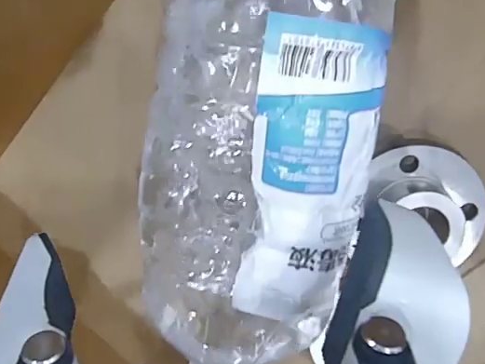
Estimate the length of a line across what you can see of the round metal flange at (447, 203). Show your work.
Real size ≈ 4.8 cm
Edge pixels: (384, 152), (483, 231)
Size in the image = √((483 − 384)² + (231 − 152)²) = 127 px
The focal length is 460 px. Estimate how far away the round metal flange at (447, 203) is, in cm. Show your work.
Distance from the camera = focal length × real size ÷ size in the image = 460 × 4.8 ÷ 127 = 17.4 cm
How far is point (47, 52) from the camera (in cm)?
17.0
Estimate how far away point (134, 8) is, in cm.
17.7
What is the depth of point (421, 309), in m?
0.088
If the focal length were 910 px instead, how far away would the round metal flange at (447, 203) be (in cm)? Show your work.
Distance from the camera = focal length × real size ÷ size in the image = 910 × 4.8 ÷ 127 = 34.4 cm
